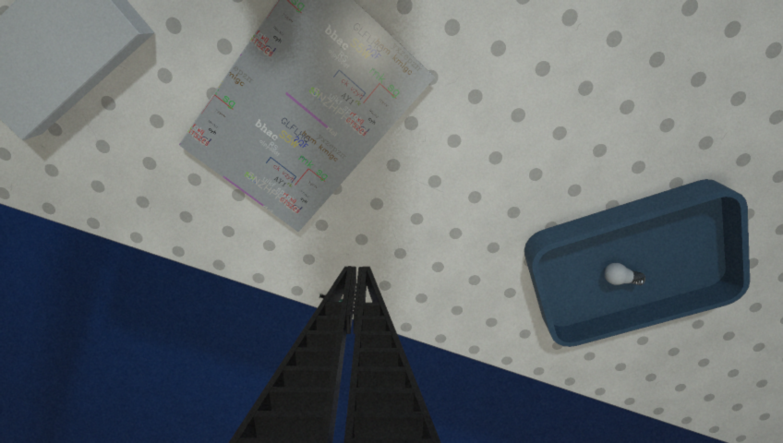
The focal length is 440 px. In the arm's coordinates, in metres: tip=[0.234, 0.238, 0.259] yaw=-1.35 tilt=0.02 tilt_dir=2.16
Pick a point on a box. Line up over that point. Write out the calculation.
Box: pixel (60, 55)
Spot straight below the gripper: (377, 136)
Offset right in the picture ≈ -0.224 m
Offset up in the picture ≈ 0.055 m
Picture right, in the arm's axes = (cos(yaw), sin(yaw)) = (cos(-1.35), sin(-1.35)) = (0.219, -0.976)
Picture up, in the arm's axes = (-sin(yaw), cos(yaw)) = (0.976, 0.219)
Move = offset right * picture right + offset up * picture up = -0.224 * (0.219, -0.976) + 0.055 * (0.976, 0.219) = (0.005, 0.231) m
New position = tip + move = (0.234, 0.238) + (0.005, 0.231) = (0.239, 0.469) m
Length of the move = sqrt(0.005^2 + 0.231^2) = 0.231 m
Lined up before the move (within 0.02 m)? 0.231 >= 0.02, so no
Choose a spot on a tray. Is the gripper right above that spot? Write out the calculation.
Tray: pixel (660, 248)
Spot straight below the gripper: (377, 136)
Offset right in the picture ≈ 0.256 m
Offset up in the picture ≈ -0.098 m
Picture right, in the arm's axes = (cos(yaw), sin(yaw)) = (cos(-1.35), sin(-1.35)) = (0.219, -0.976)
Picture up, in the arm's axes = (-sin(yaw), cos(yaw)) = (0.976, 0.219)
Move = offset right * picture right + offset up * picture up = 0.256 * (0.219, -0.976) + (-0.098) * (0.976, 0.219) = (-0.040, -0.271) m
New position = tip + move = (0.234, 0.238) + (-0.040, -0.271) = (0.194, -0.033) m
Length of the move = sqrt((-0.040)^2 + (-0.271)^2) = 0.274 m
Lined up (within 0.02 m)? 0.274 >= 0.02, so no
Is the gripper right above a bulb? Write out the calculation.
Bulb: pixel (622, 275)
Spot straight below the gripper: (377, 136)
Offset right in the picture ≈ 0.217 m
Offset up in the picture ≈ -0.116 m
Picture right, in the arm's axes = (cos(yaw), sin(yaw)) = (cos(-1.35), sin(-1.35)) = (0.219, -0.976)
Picture up, in the arm's axes = (-sin(yaw), cos(yaw)) = (0.976, 0.219)
Move = offset right * picture right + offset up * picture up = 0.217 * (0.219, -0.976) + (-0.116) * (0.976, 0.219) = (-0.066, -0.237) m
New position = tip + move = (0.234, 0.238) + (-0.066, -0.237) = (0.168, 0.001) m
Length of the move = sqrt((-0.066)^2 + (-0.237)^2) = 0.246 m
Lined up (within 0.02 m)? 0.246 >= 0.02, so no
